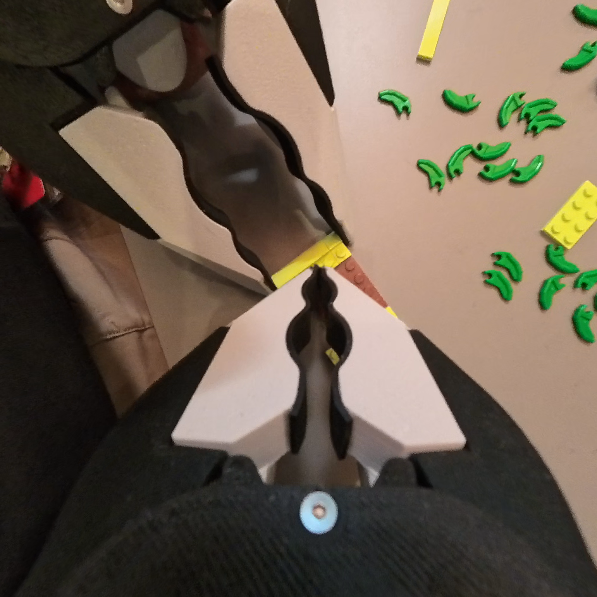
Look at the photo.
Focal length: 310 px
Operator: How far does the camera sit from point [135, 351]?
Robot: 20 cm
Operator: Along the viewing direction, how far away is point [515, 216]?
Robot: 15 cm
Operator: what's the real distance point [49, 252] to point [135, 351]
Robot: 7 cm
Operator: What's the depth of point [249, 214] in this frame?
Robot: 17 cm
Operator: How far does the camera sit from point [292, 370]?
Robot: 8 cm
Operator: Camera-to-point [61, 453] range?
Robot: 16 cm
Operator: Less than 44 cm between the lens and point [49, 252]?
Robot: yes
